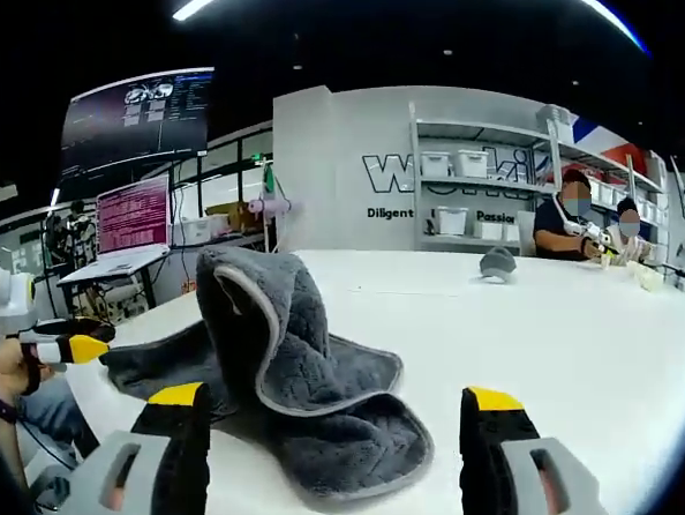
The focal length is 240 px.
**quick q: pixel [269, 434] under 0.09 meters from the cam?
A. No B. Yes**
A. No

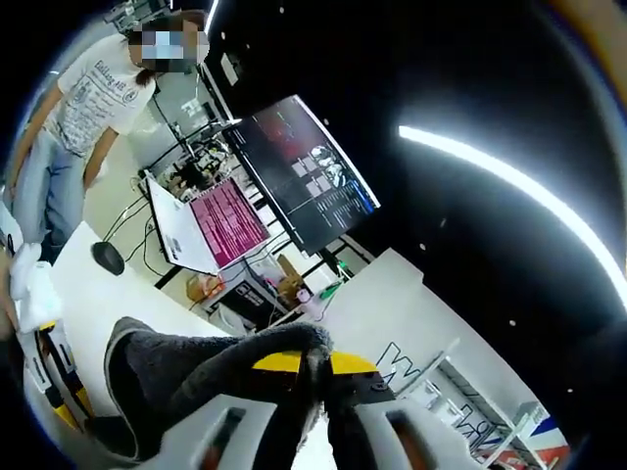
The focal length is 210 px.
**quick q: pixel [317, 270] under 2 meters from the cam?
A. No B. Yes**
A. No

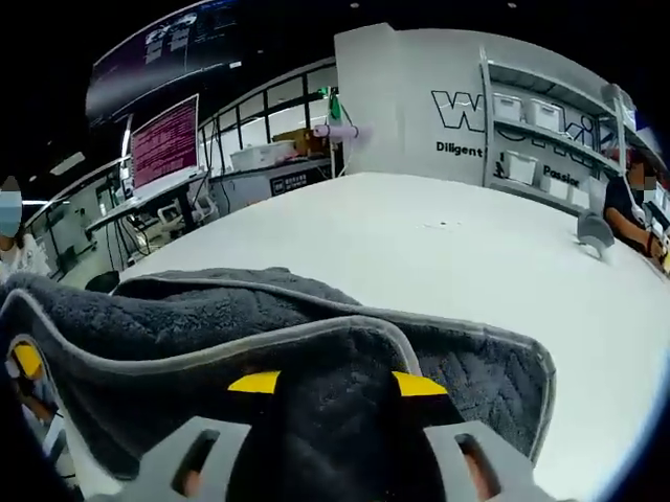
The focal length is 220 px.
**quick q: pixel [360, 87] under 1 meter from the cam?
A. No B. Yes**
A. No

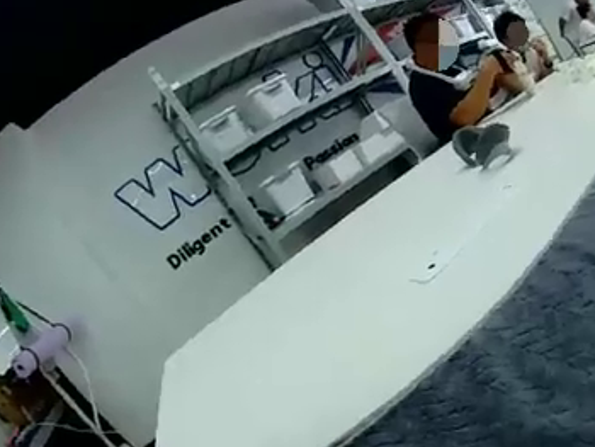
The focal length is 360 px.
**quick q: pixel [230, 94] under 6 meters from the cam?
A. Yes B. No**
A. Yes

